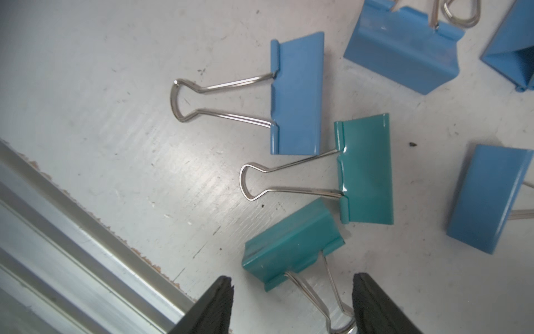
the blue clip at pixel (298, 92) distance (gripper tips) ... 8.7 centimetres
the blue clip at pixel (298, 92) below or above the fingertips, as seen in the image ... above
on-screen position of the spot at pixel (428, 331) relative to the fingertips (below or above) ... below
